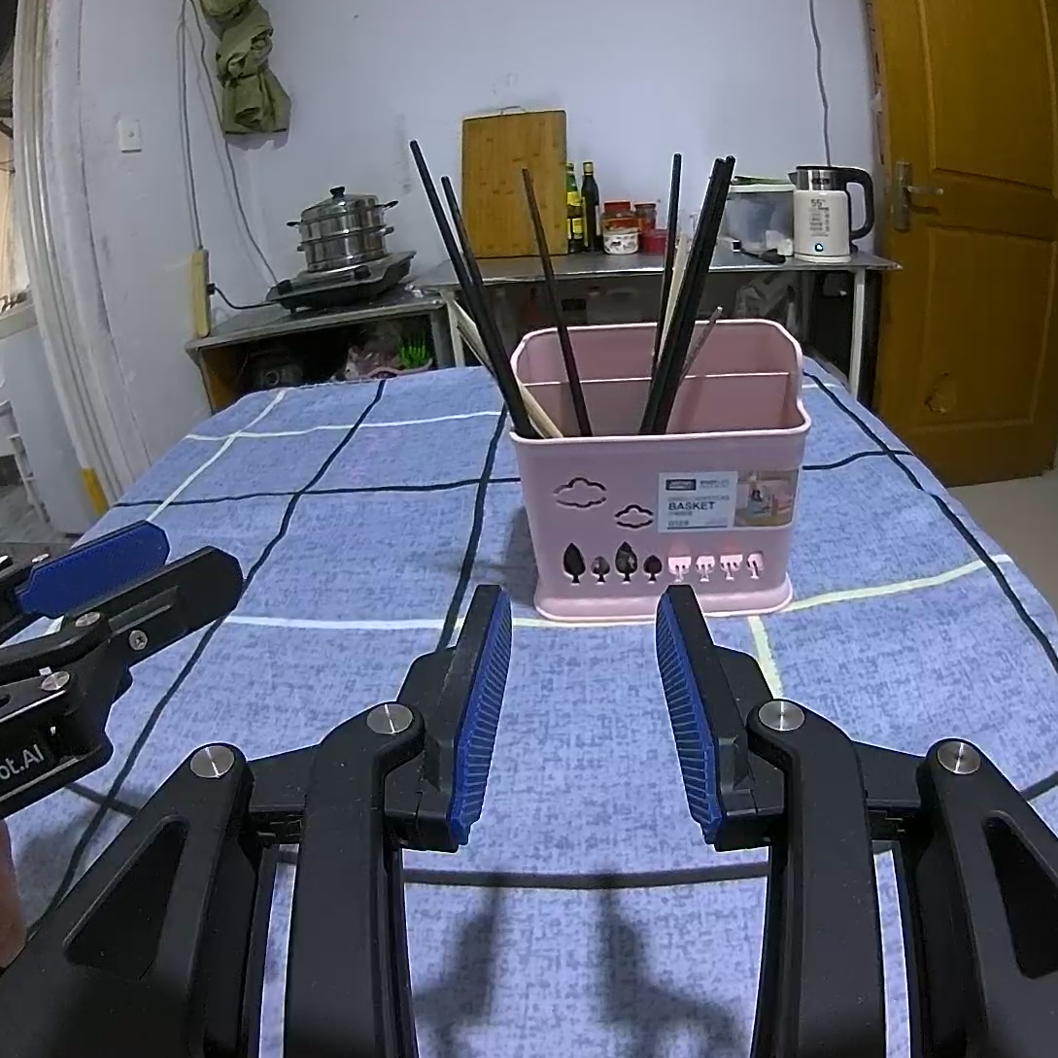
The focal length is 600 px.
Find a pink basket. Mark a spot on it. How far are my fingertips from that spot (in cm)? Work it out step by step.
Where the fingertips would meet: at (584, 621), depth ≈ 12.9 cm
Pink basket: at (633, 515), depth ≈ 29.8 cm
Ahead = object depth − fingertip depth = 29.8 − 12.9 = 16.9 cm
Right of the fingertips ≈ 2.6 cm
Down from the fingertips ≈ -0.7 cm
Straight-line distance = √(ahead² + right² + down²) = √(16.9² + 2.6² + (-0.7)²) = 17.1 cm
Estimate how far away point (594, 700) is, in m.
0.27
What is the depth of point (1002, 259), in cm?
135.8
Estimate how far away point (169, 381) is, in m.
1.28
